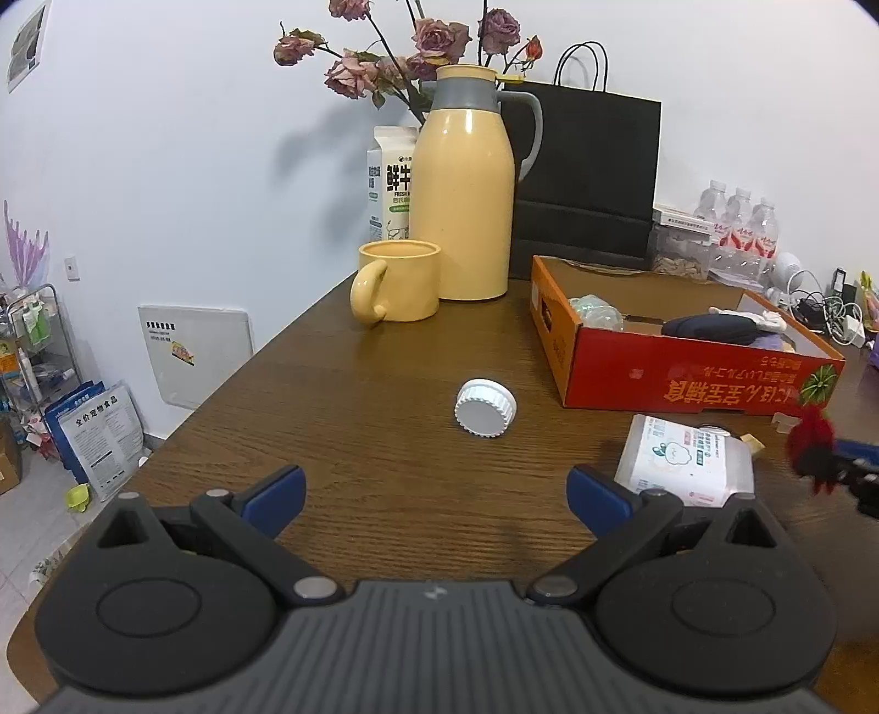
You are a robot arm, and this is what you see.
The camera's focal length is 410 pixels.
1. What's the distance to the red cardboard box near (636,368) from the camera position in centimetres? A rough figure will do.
29
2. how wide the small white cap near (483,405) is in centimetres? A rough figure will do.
4
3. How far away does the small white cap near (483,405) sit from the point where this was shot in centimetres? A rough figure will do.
26
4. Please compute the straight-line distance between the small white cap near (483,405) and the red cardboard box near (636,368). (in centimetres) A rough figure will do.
13
